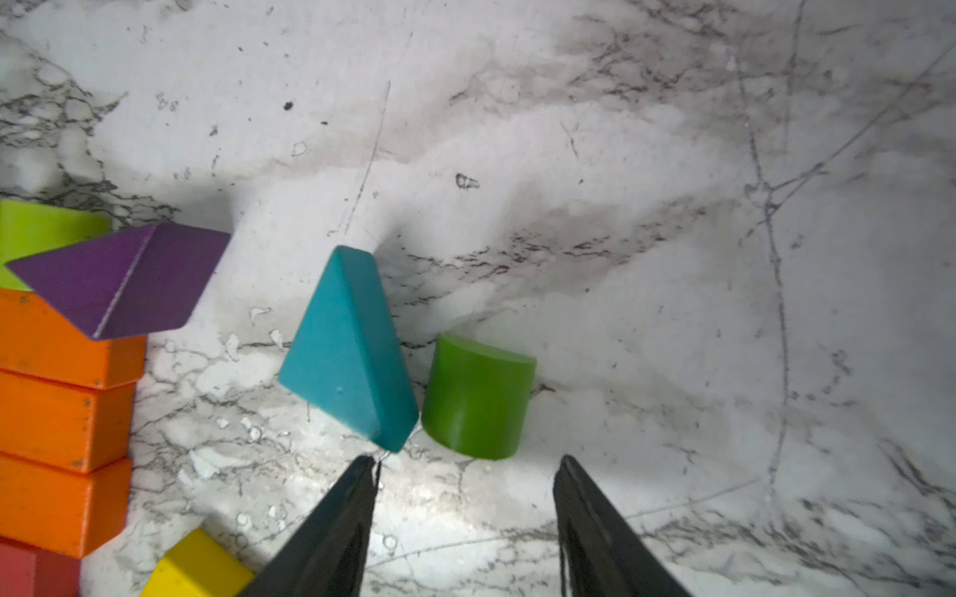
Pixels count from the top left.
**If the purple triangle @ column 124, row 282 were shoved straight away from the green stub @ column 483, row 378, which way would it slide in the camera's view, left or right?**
left

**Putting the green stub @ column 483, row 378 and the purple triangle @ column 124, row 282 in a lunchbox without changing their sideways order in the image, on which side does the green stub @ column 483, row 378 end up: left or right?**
right

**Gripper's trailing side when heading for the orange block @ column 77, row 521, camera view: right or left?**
right

